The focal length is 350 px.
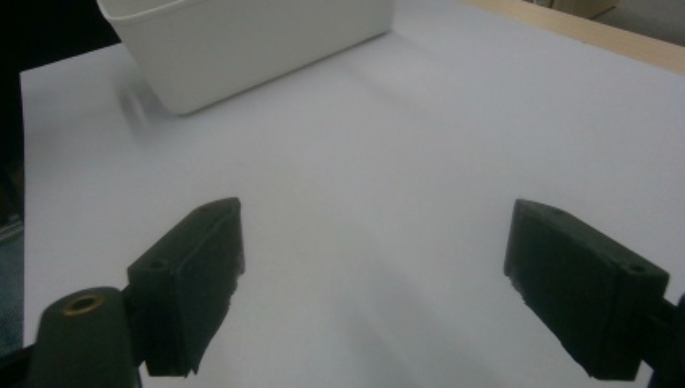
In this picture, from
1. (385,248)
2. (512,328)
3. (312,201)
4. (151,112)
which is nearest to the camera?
(512,328)

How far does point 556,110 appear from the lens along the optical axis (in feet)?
0.916

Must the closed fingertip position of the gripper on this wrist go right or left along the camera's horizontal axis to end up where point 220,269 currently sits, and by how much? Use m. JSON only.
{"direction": "left", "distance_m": 0.037}

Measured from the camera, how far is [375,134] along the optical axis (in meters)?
0.283

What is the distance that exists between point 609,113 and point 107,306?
335 mm

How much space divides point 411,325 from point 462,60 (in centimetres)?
27.1

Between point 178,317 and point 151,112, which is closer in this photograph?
point 178,317

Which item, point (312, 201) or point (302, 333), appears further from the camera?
point (312, 201)

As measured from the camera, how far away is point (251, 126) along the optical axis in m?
0.309

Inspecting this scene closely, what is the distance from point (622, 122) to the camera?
0.262 m

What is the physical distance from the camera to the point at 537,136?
26.2 centimetres

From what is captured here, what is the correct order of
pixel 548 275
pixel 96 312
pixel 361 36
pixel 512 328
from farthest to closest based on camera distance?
pixel 361 36 → pixel 512 328 → pixel 548 275 → pixel 96 312

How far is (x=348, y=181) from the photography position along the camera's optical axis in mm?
252

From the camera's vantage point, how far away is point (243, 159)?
0.925 feet

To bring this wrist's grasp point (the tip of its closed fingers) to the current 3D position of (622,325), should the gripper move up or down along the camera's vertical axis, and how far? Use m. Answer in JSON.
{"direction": "down", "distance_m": 0.019}

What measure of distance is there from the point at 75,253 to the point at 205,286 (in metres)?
0.223

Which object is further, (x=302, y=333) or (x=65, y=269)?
(x=65, y=269)

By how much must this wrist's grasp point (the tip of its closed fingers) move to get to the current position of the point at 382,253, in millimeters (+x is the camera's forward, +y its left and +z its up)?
(97, -15, -29)

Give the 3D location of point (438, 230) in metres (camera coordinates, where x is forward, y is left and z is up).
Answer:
(0.215, -0.059, -0.022)

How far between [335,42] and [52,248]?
0.300m

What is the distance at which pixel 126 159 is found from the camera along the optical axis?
0.298m

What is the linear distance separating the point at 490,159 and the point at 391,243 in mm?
102

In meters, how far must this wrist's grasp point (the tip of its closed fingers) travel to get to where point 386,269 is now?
0.098

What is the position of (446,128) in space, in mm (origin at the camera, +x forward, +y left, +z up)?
(280, -84, 52)

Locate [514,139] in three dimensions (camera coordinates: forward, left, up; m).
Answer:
(0.263, -0.130, 0.041)

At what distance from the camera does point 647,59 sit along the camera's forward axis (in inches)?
13.78

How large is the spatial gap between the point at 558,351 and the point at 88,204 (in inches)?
12.61
